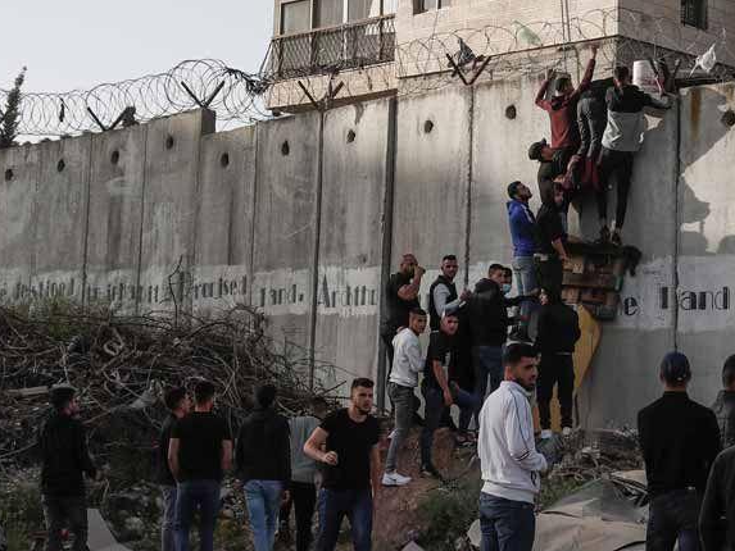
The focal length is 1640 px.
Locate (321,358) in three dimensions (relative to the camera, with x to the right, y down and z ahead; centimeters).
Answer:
(-47, 85, 1705)

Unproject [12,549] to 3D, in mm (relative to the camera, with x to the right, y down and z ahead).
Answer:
(-2645, 2045, 12598)

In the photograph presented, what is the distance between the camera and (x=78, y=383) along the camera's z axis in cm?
1537

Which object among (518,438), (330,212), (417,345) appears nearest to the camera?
(518,438)

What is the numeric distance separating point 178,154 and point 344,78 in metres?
11.2

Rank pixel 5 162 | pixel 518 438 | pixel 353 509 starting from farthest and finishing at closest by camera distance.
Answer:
pixel 5 162
pixel 353 509
pixel 518 438

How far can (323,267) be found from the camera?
17283mm

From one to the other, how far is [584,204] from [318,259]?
12.5ft

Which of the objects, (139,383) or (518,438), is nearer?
(518,438)

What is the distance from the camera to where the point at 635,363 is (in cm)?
1403

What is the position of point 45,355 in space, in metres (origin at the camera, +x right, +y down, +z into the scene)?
(-3.01, 0.75, 15.70)

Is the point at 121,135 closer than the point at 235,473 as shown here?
No

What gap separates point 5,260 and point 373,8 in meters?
10.7

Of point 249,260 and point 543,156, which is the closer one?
point 543,156

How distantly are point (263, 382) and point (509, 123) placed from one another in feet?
11.2

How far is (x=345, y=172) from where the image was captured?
1720 cm

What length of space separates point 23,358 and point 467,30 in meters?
11.0

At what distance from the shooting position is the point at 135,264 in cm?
1973

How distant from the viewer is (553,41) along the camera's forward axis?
75.1ft

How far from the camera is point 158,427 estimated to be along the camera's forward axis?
594 inches

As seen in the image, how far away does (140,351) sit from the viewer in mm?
15967

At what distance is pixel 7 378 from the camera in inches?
607

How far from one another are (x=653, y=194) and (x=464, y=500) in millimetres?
3395
